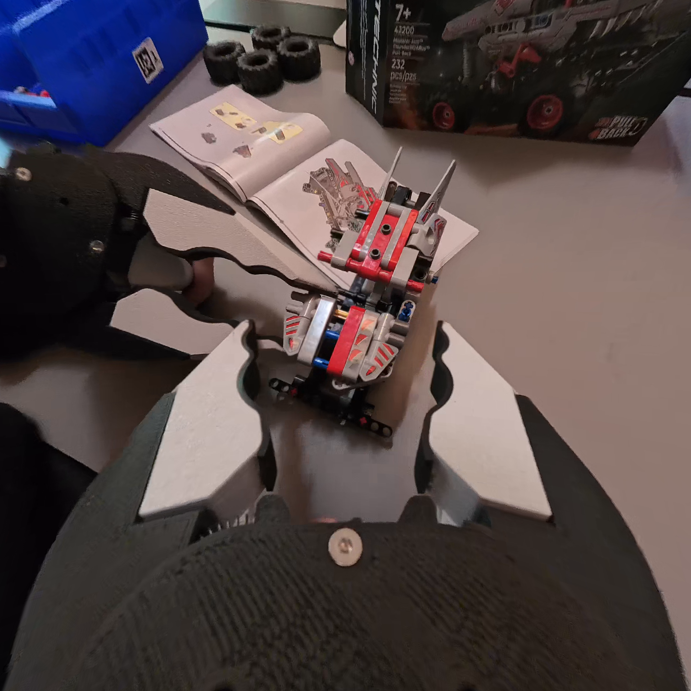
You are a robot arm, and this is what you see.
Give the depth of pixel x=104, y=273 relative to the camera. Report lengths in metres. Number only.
0.140
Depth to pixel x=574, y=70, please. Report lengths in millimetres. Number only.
257
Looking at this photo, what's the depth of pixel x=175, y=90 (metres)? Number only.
0.389
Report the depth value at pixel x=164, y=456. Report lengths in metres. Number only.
0.069
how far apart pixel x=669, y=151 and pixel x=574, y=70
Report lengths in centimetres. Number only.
13.9
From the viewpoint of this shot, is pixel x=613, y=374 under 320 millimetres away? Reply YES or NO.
YES
